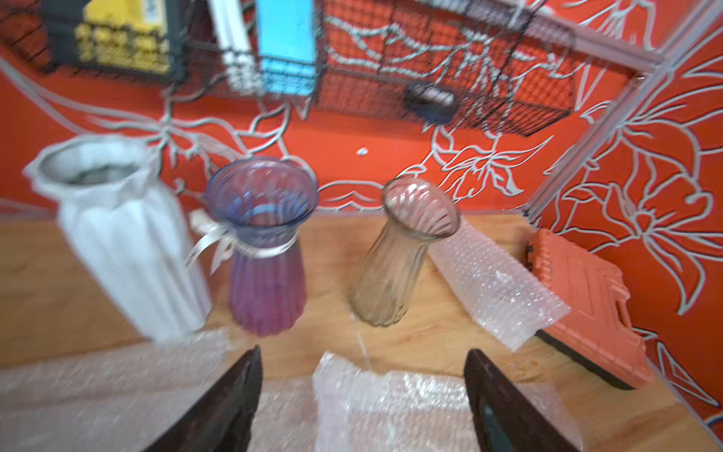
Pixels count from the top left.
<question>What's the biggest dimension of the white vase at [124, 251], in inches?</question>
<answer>9.3in</answer>
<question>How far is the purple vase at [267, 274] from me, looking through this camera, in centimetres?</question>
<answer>27.6cm</answer>
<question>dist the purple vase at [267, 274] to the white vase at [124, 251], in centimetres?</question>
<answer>11.9cm</answer>
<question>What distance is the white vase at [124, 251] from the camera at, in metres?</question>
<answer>0.213m</answer>
